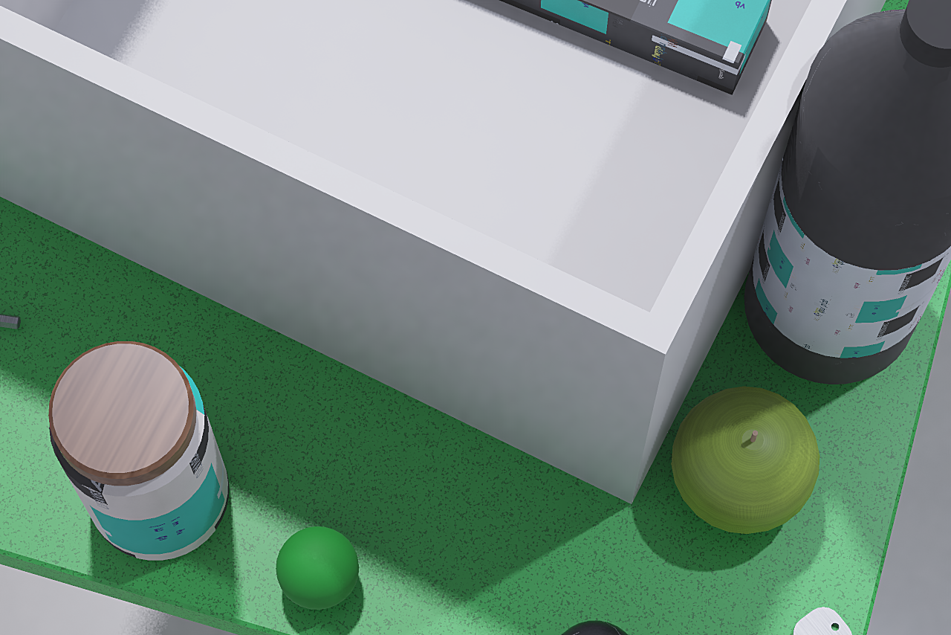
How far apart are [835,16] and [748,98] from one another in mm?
227

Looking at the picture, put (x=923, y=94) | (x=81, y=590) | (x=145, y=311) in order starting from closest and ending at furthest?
(x=923, y=94)
(x=145, y=311)
(x=81, y=590)

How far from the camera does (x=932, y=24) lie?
893 millimetres

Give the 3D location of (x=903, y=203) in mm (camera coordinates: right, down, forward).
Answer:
(176, -47, 957)

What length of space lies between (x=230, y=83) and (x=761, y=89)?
0.918 feet

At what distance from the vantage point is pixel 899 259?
101.4 cm

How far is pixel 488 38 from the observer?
1.236 m

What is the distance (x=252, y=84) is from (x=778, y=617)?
15.31 inches

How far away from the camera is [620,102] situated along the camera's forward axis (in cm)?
122.2

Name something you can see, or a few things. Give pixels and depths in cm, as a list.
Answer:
- jar (139, 450): 101.5 cm

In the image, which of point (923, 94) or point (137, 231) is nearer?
point (923, 94)

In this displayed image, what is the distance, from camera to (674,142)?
47.80 inches

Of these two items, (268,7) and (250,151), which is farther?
(268,7)

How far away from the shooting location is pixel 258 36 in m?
1.236

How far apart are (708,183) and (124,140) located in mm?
327

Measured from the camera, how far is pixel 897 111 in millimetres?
927

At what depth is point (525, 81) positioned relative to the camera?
48.29 inches

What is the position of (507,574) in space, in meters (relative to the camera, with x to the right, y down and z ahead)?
(0.016, 0.125, 1.136)
